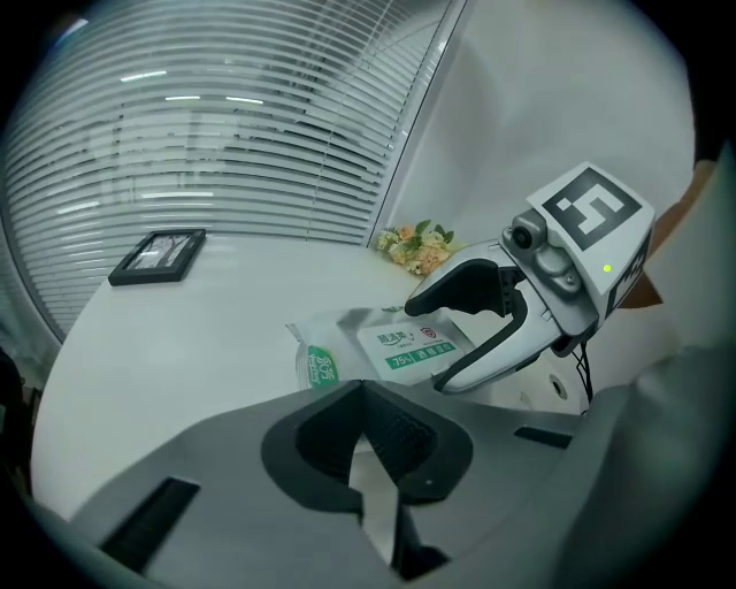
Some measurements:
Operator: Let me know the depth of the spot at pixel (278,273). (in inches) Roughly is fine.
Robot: It's roughly 10in from the lens.
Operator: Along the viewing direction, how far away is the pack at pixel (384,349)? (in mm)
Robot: Looks like 138mm.
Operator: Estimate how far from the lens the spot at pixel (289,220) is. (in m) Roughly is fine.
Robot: It's roughly 0.35m from the lens.
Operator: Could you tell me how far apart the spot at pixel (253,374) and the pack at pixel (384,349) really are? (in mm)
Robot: Roughly 115mm.
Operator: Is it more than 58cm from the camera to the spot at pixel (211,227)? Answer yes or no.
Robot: No.
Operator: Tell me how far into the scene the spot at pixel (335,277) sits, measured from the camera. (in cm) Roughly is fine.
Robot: Maybe 28cm.
